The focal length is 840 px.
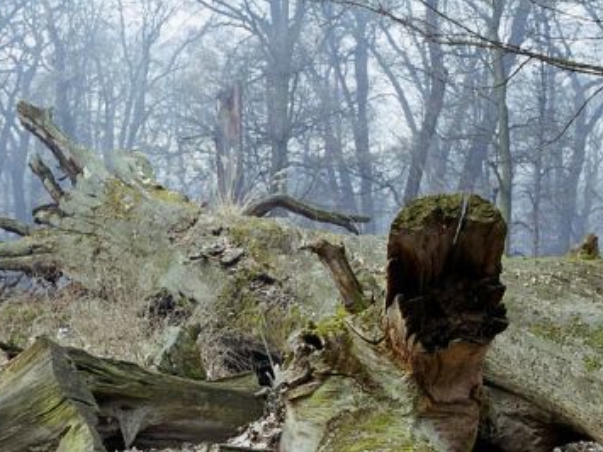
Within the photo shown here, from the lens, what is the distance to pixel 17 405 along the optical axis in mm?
4754

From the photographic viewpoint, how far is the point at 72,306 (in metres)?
9.16

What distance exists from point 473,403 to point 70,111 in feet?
119

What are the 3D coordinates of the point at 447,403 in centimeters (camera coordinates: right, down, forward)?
(64, 78, 375)

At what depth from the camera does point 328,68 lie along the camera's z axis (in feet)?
102

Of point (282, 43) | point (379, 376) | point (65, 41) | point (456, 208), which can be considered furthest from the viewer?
point (65, 41)

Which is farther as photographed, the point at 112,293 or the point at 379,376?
the point at 112,293

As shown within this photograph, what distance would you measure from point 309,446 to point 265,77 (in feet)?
75.5

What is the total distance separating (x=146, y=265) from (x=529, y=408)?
515 centimetres

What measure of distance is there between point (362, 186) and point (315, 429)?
84.4ft

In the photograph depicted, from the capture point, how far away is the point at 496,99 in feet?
46.5

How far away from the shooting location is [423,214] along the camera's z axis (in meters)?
3.15

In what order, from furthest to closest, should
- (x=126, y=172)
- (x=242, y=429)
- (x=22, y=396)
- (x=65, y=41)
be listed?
(x=65, y=41), (x=126, y=172), (x=242, y=429), (x=22, y=396)

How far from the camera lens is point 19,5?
3417 centimetres

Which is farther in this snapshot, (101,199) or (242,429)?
(101,199)

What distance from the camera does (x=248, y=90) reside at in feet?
90.1

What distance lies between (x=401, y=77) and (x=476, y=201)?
2572 centimetres

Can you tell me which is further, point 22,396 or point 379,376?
point 22,396

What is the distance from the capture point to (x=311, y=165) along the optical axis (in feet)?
84.6

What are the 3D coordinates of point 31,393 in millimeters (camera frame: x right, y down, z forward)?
(-1587, 985, 4823)

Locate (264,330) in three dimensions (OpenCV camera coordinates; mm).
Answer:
(-328, 914, 7358)

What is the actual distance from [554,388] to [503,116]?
8626mm

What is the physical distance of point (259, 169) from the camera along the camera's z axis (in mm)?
25684
